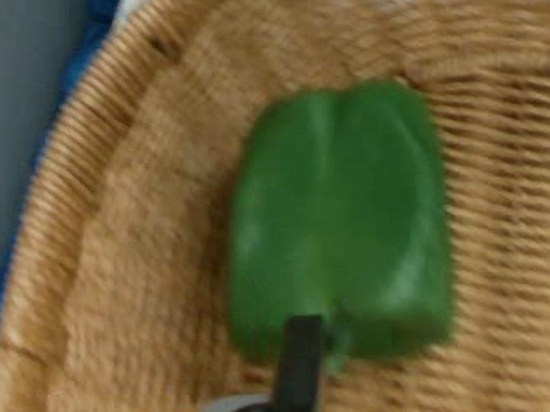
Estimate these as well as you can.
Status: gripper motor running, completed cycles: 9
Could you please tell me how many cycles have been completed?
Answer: 9 cycles.
What depth would a depth sensor at the camera report for point [376, 203]?
Answer: about 11.1 inches
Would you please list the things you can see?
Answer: A green bell pepper, a woven basket and part of a gripper.
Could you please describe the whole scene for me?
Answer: A green bell pepper lies in a tan woven basket, seen from close above. A dark part of the gripper reaches in from the bottom edge, and something blue and grey shows beyond the basket's rim at the upper left. The picture is somewhat blurry.
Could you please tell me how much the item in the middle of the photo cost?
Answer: Sorry, the photo can't show that.
